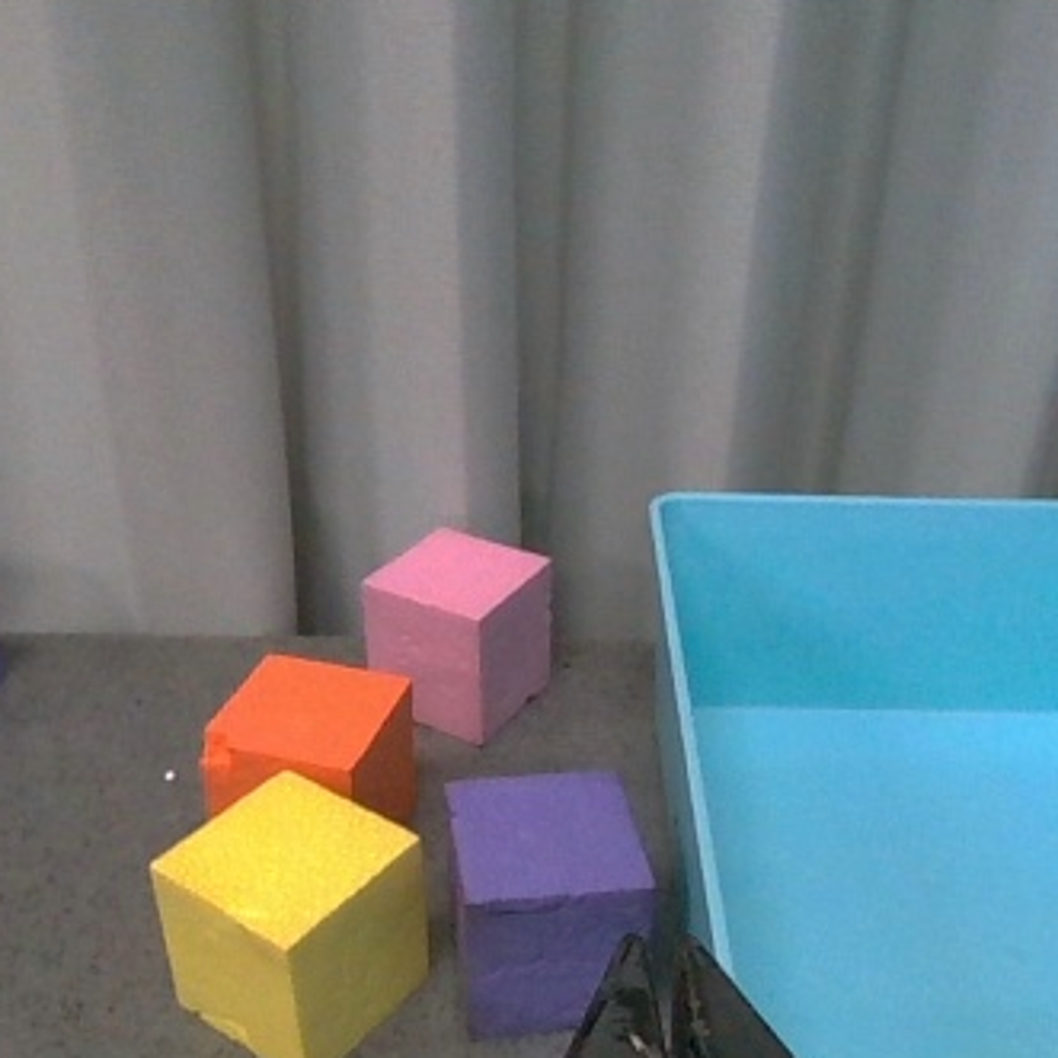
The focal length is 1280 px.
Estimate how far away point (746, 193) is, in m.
0.529
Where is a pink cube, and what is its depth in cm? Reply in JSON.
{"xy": [461, 605], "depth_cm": 53.0}
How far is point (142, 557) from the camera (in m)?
0.605
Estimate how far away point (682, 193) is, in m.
0.545
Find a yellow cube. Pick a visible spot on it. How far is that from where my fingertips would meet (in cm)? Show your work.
Where the fingertips would meet: pixel (623, 969), depth ≈ 10.0 cm
Yellow cube: pixel (289, 899), depth ≈ 37.2 cm
Ahead = object depth - fingertip depth = 37.2 - 10.0 = 27.2 cm
Right of the fingertips ≈ -7.6 cm
Down from the fingertips ≈ 4.1 cm
Total distance = sqrt(ahead^2 + right^2 + down^2) = sqrt(27.2^2 + (-7.6)^2 + 4.1^2) = 28.5 cm
